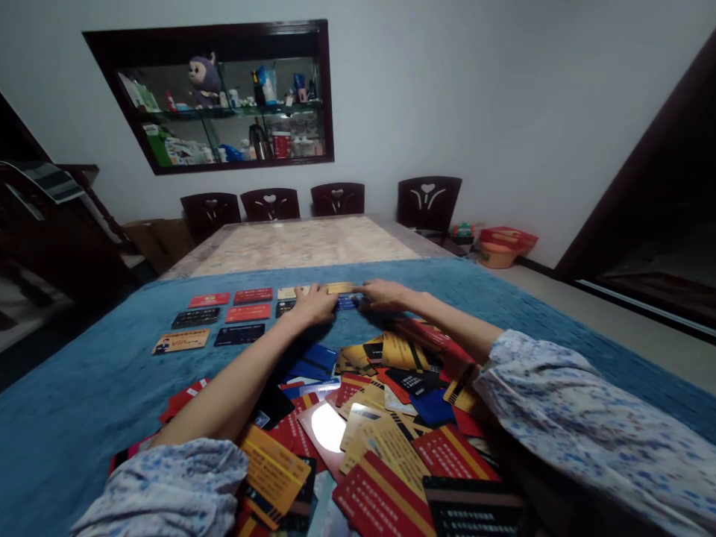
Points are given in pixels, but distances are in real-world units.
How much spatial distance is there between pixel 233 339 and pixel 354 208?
164.7cm

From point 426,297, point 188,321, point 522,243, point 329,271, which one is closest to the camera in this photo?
point 426,297

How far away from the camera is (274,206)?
1.677m

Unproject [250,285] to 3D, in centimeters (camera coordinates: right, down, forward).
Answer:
(-27.7, 6.0, 56.8)

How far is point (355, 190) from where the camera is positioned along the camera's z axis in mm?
1811

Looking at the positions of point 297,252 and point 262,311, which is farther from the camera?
point 297,252

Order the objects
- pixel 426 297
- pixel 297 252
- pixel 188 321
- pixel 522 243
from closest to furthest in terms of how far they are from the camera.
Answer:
pixel 426 297, pixel 188 321, pixel 297 252, pixel 522 243

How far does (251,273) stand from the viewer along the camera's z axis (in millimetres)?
642

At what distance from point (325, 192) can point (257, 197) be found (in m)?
0.512

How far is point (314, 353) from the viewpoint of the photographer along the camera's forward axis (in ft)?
1.189

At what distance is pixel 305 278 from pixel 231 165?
5.317ft

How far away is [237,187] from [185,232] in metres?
0.710

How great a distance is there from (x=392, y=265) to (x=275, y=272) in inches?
13.23

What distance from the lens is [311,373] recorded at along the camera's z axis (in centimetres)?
32.8

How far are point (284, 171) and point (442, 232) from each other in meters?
1.352

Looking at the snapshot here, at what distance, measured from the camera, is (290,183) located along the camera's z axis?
170.7 cm

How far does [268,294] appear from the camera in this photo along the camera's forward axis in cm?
51.1

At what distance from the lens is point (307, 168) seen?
1.740 metres

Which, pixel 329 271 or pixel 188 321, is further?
pixel 329 271

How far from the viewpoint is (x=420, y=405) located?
0.292 metres

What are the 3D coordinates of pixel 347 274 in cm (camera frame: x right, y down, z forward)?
(-2.9, 2.0, 63.6)

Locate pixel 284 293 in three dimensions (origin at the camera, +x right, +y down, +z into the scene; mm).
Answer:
(-172, 79, 531)
